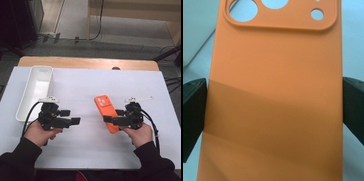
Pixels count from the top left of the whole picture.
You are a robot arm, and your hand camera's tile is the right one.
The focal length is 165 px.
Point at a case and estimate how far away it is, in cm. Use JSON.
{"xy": [275, 57], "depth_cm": 8.5}
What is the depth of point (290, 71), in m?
0.085
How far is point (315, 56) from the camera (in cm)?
8.6
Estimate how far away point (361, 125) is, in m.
0.074
